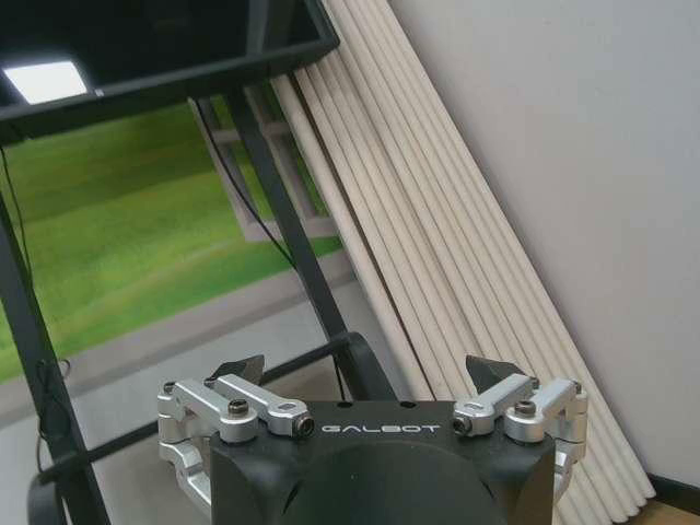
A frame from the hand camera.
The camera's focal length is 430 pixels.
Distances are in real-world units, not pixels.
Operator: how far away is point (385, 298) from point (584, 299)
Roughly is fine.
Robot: The straight-line distance between point (584, 299) and point (385, 298) is 41 cm.
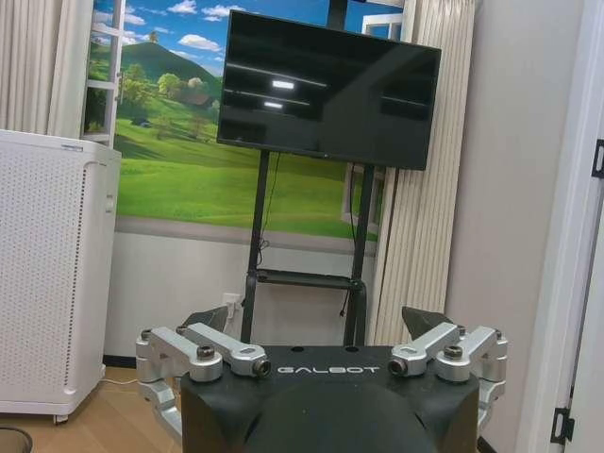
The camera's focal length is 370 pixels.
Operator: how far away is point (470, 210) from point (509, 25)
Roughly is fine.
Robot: The straight-line distance between point (509, 25) and point (470, 210) is 83 cm.
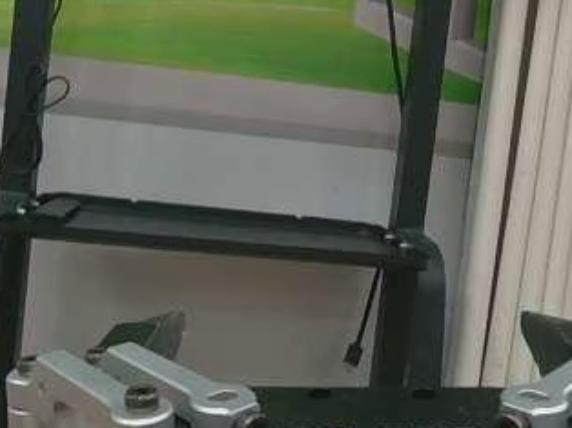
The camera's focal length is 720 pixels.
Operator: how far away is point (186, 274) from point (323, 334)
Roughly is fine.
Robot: The straight-line distance between point (323, 334) and point (186, 274) is 23 cm.
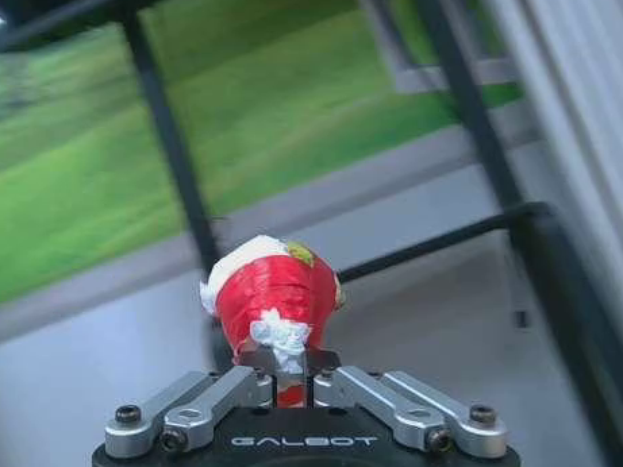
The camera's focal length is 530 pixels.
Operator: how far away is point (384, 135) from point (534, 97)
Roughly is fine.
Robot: The straight-line distance between point (534, 97) and point (384, 135) is 27 cm.
